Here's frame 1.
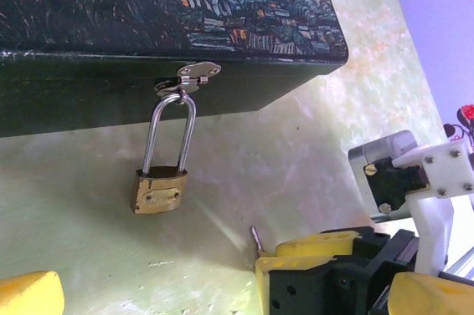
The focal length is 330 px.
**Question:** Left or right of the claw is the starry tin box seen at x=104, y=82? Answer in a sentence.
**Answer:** That's left.

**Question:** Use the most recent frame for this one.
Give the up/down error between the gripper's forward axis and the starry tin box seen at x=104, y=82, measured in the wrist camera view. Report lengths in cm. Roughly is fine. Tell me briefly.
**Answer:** Looks like 4 cm up.

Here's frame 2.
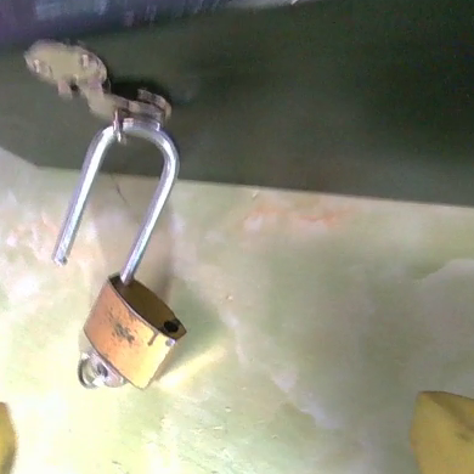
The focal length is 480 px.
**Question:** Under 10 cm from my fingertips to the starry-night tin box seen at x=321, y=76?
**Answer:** Yep.

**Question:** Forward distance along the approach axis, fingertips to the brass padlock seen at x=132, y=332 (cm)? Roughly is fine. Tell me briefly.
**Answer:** Approx. 5 cm.

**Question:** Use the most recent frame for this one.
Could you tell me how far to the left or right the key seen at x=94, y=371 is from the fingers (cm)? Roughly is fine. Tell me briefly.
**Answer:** For the key seen at x=94, y=371: 4 cm left.

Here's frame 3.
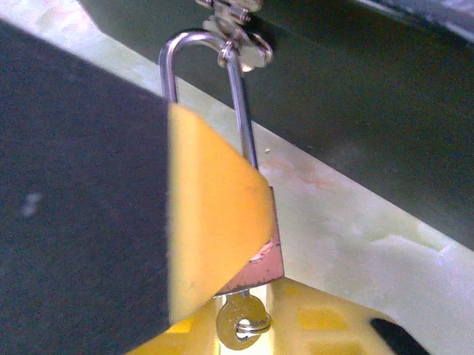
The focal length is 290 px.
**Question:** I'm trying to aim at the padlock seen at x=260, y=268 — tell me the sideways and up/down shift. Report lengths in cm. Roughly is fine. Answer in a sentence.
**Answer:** Shift 0 cm right and 2 cm up.

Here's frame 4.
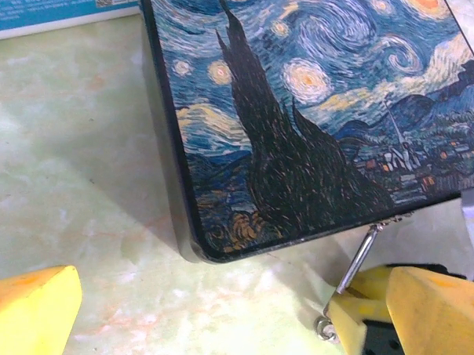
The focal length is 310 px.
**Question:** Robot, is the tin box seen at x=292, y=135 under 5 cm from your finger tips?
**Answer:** Nope.

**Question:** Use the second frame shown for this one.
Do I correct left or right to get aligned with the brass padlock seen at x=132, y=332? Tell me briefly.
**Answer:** Left, as far as I can tell.

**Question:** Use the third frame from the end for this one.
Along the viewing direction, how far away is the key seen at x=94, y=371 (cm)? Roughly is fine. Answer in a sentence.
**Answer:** The camera is 17 cm from the key seen at x=94, y=371.

